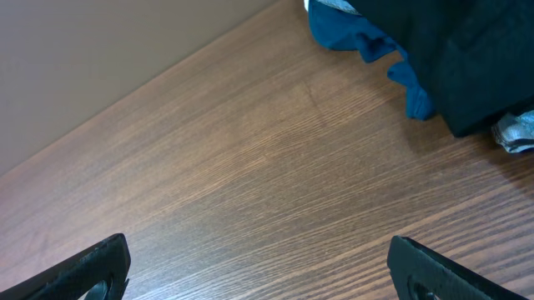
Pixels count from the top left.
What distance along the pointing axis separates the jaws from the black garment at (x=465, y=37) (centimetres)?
13.5
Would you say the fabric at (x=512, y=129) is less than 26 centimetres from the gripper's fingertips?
Yep
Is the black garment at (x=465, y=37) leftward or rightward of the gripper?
right
